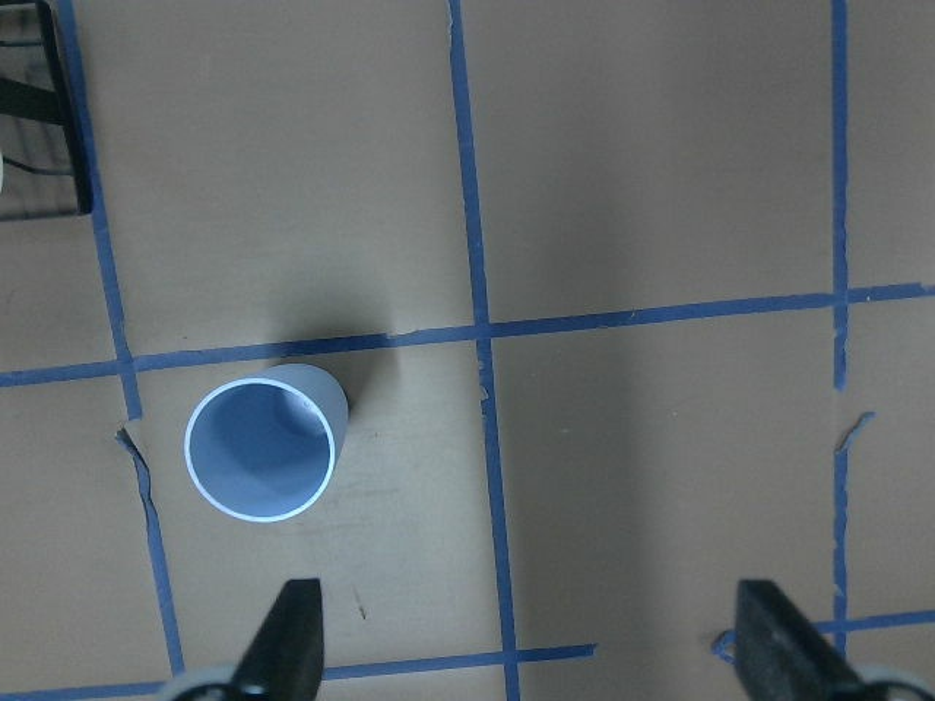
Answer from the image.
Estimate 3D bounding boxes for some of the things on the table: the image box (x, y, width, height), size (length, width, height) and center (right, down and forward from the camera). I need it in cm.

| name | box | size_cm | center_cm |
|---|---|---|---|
| light blue cup | [184, 364, 164, 159] | [7.9, 7.8, 9.6] | [-11.3, 4.7, 41.4] |

